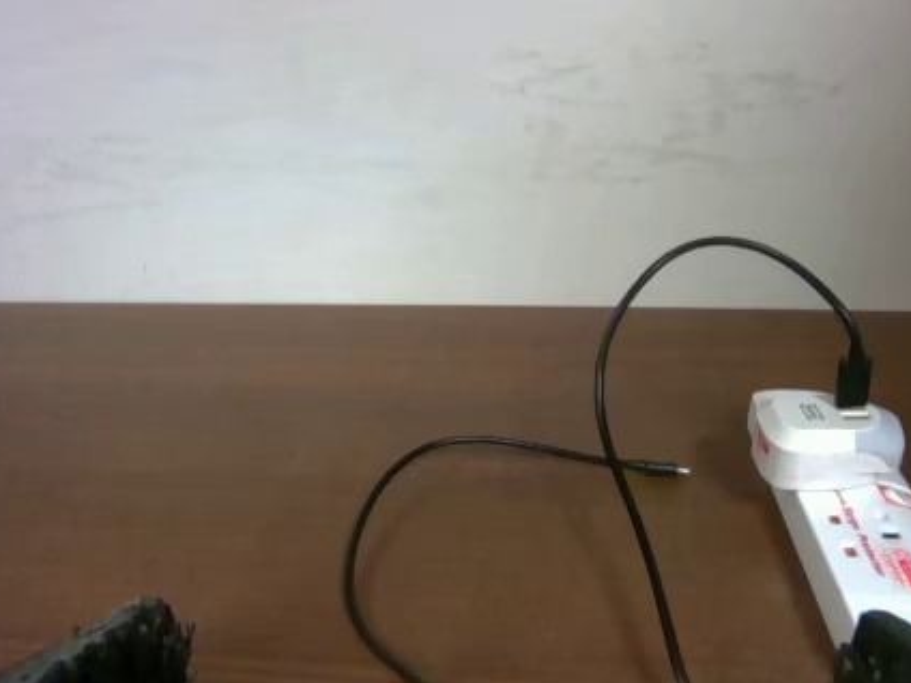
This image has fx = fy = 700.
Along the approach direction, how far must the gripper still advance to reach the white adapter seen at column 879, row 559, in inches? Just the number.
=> 7.1
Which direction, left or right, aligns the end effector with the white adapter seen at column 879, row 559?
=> right
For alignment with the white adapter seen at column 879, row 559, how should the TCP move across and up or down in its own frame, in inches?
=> right by 6.4 / down by 5.1
